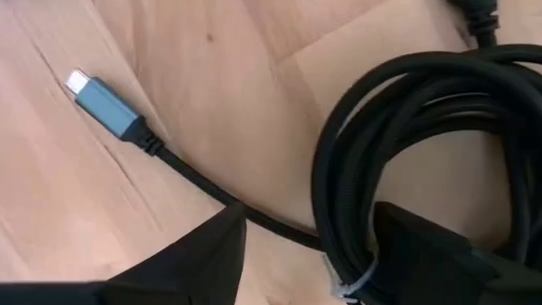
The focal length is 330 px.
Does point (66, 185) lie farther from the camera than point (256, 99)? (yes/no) Yes.
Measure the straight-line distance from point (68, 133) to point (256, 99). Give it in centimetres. 7.1 centimetres.
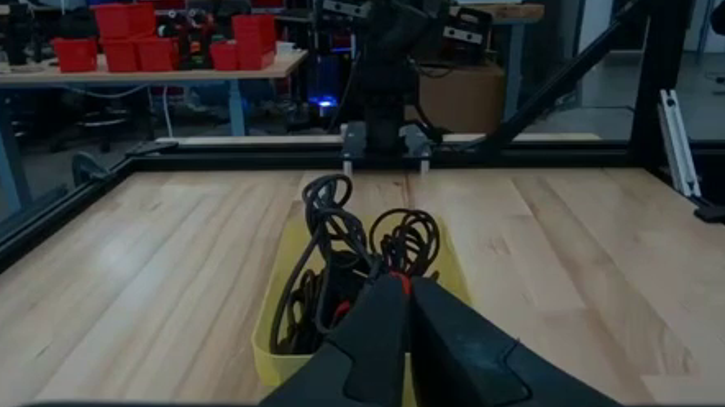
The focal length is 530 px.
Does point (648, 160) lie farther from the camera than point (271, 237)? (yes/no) Yes.
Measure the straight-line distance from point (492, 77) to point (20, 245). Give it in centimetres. 213.0 centimetres.
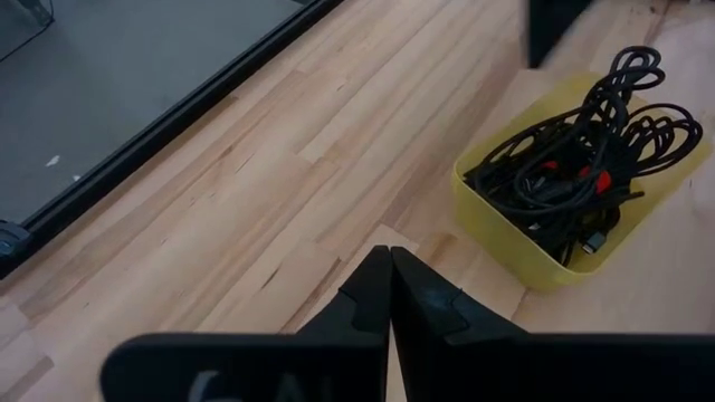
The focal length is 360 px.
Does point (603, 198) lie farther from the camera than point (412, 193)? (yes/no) No.
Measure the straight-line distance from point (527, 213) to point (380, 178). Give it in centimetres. 14.6 centimetres.
